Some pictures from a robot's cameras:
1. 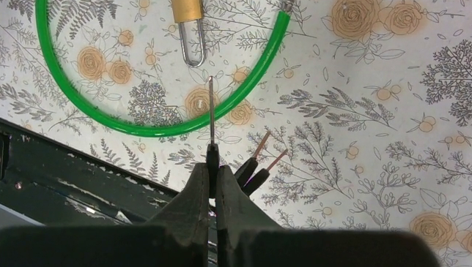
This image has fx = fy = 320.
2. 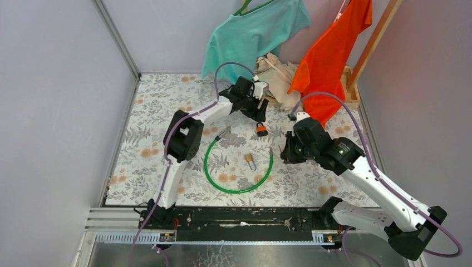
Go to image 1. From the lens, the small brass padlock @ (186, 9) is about 12.3 inches away.
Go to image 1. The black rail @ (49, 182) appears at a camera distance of 16.4 inches.
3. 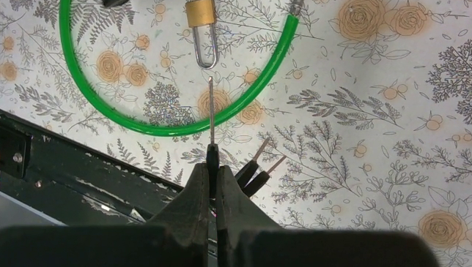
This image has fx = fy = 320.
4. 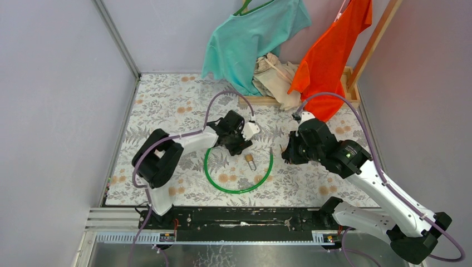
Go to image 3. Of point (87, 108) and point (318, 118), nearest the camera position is point (318, 118).
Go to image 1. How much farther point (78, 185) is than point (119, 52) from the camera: 2.1 inches.
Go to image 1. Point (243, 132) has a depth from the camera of 13.4 inches.
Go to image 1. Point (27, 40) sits 15.0 inches from the camera.
